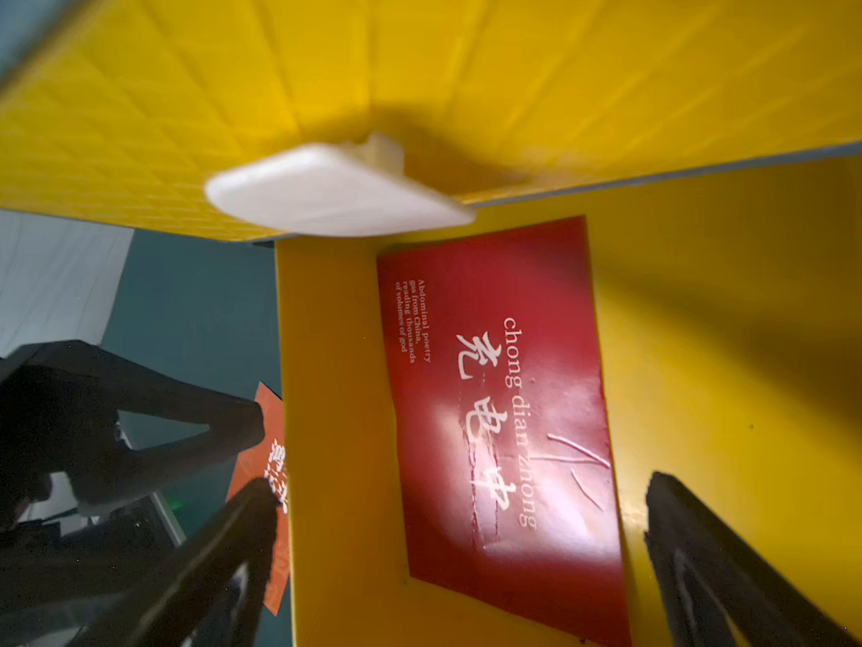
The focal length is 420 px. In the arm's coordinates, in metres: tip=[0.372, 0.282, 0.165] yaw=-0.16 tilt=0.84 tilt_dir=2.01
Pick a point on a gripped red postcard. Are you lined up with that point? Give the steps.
Gripped red postcard: at (486, 301)
Where the gripper would land if lowered straight down: (562, 446)
Error right in the image ≈ -0.029 m
Error up in the image ≈ 0.053 m
Image right, in the arm's axes = (cos(yaw), sin(yaw)) = (cos(-0.16), sin(-0.16)) = (0.987, -0.159)
Image up, in the arm's axes = (-sin(yaw), cos(yaw)) = (0.159, 0.987)
Move = error right × image right + error up × image up = -0.029 × (0.987, -0.159) + 0.053 × (0.159, 0.987) = (-0.020, 0.057) m
New position = tip + move = (0.372, 0.282) + (-0.020, 0.057) = (0.352, 0.339) m
Distance to move = √((-0.020)² + 0.057²) = 0.060 m
Lined up (within 0.02 m)? 0.060 ≥ 0.02, so no
